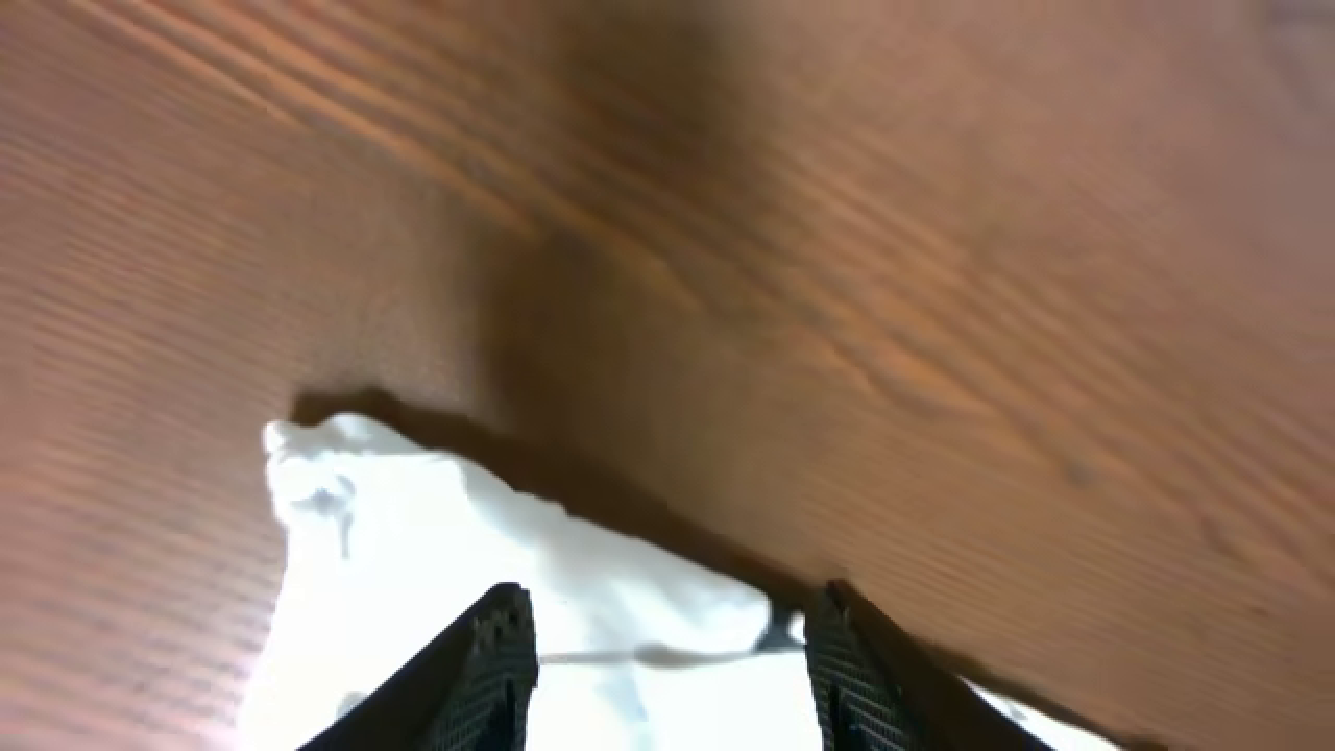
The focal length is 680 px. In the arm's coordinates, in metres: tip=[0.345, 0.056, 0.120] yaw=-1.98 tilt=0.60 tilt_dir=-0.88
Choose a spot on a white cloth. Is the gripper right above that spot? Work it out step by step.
White cloth: at (409, 528)
Going straight down, the gripper lands at: (551, 507)
Error right in the picture ≈ -0.042 m
Error up in the picture ≈ -0.006 m
Picture right, in the arm's axes = (cos(yaw), sin(yaw)) = (cos(-1.98), sin(-1.98)) = (-0.398, -0.917)
Picture up, in the arm's axes = (-sin(yaw), cos(yaw)) = (0.917, -0.398)
Move = error right * picture right + error up * picture up = -0.042 * (-0.398, -0.917) + (-0.006) * (0.917, -0.398) = (0.011, 0.041) m
Goal = tip + move = (0.345, 0.056) + (0.011, 0.041) = (0.356, 0.097) m
Length of the move = sqrt(0.011^2 + 0.041^2) = 0.042 m
Lined up (within 0.02 m)? 0.042 >= 0.02, so no
